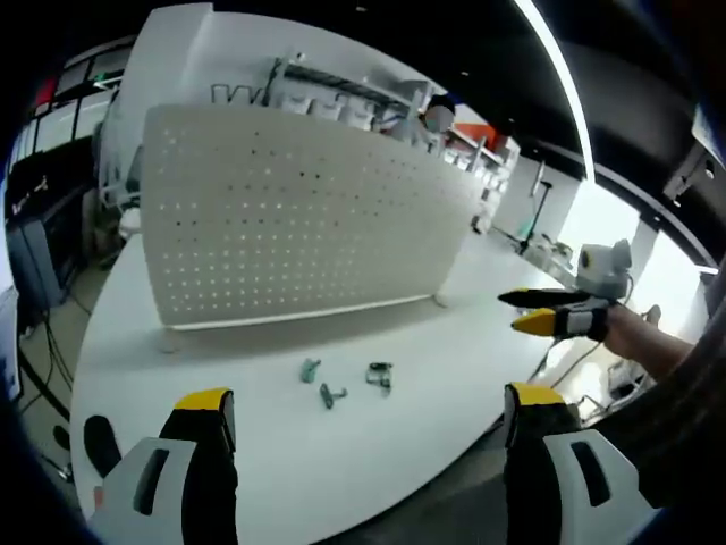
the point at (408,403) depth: 368 millimeters.
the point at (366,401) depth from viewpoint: 355 millimeters.
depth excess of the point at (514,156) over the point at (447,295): 3280 millimeters.
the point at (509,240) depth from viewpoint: 2207 millimeters.
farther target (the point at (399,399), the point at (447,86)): The point at (447,86).
